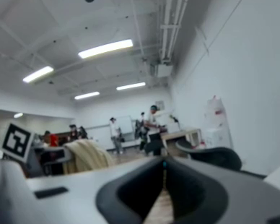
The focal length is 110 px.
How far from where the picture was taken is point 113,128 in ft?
16.876

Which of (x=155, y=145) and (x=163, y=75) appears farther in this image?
(x=163, y=75)

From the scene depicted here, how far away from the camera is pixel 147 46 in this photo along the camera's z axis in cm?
300.8

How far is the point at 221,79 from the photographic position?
1246 mm

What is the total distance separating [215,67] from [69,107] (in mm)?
6897

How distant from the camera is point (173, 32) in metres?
1.682

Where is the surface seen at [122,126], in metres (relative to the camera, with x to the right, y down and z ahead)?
(-0.911, 0.750, 5.888)

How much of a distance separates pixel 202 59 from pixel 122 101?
189.49 inches

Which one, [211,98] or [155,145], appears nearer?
[211,98]

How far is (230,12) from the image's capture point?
65.6 centimetres

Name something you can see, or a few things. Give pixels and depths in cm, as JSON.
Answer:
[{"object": "black office chair", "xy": [213, 156], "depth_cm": 33.2}]

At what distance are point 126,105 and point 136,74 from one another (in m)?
1.849

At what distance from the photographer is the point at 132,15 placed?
207.1 cm

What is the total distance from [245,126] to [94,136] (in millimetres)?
6548

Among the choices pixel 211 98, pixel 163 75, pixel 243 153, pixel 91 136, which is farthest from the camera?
pixel 91 136

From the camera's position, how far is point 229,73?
1.030m

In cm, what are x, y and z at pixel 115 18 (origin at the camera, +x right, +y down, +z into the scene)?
(-69.0, -218.8, 213.8)

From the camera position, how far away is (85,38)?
2573 millimetres
